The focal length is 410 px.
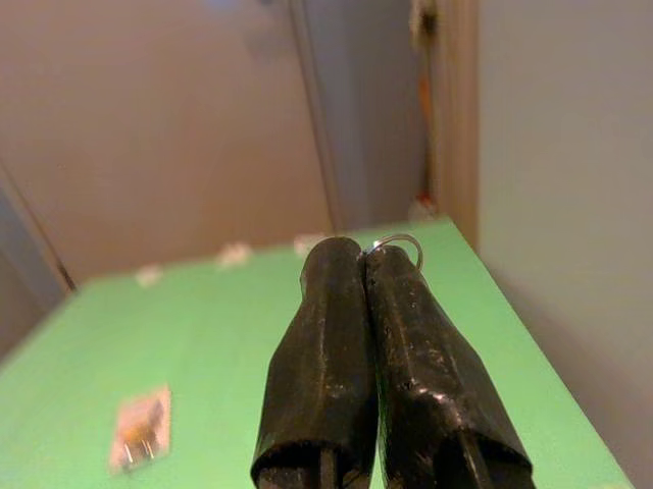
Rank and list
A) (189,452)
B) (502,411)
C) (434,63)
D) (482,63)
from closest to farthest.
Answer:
(502,411) → (189,452) → (482,63) → (434,63)

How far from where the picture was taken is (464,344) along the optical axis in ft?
0.212

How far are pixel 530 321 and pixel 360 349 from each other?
0.437 m

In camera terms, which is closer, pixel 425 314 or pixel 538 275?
pixel 425 314

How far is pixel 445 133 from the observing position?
85.4 centimetres

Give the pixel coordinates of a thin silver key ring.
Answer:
[399,241]

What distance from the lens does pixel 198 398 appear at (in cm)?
38.7

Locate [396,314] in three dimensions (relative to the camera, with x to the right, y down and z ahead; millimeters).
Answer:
(12, 13, 68)

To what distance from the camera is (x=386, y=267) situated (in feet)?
0.275

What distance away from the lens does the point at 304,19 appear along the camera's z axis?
103.0 cm

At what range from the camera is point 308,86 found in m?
1.102

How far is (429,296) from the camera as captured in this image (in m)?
0.073

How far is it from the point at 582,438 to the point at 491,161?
0.928 ft

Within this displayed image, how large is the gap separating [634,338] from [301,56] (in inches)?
38.89

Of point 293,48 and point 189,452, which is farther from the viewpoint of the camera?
point 293,48

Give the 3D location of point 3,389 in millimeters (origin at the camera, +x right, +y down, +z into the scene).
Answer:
(-364, 171, 462)

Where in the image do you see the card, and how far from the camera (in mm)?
(139, 442), 351 mm

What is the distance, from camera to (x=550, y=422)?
30.6 cm
